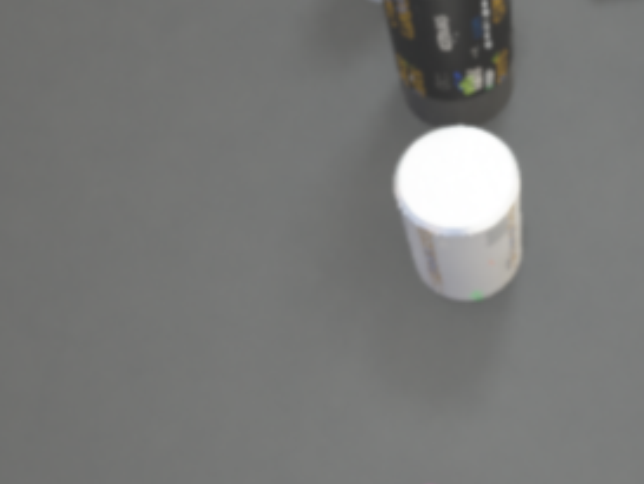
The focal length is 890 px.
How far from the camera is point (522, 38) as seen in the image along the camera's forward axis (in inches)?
27.10

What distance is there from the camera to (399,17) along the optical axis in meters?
0.566

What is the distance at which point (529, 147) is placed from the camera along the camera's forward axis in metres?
0.646

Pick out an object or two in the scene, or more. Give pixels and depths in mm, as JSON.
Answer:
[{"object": "can", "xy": [461, 211], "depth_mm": 514}]

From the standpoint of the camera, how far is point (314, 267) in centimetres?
64.1

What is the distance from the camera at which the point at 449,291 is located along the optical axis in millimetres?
595

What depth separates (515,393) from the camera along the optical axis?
0.574 meters

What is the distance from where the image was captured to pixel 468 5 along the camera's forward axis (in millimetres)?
538
